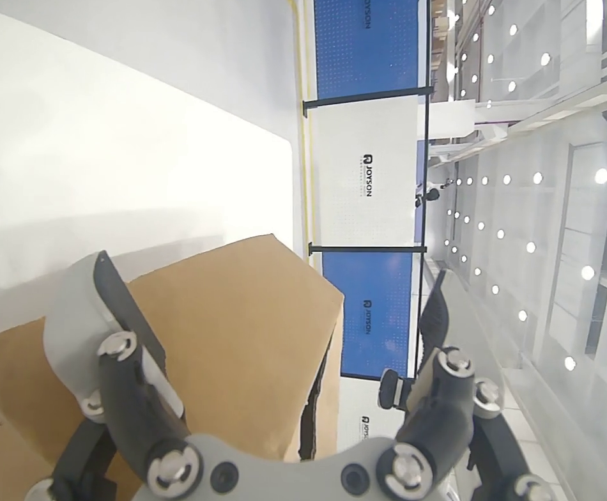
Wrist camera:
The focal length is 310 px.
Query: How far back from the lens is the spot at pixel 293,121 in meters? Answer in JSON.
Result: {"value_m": 2.78}
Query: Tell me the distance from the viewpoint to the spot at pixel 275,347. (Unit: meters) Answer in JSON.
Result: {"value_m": 0.20}
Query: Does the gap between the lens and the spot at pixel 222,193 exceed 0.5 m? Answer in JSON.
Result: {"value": false}
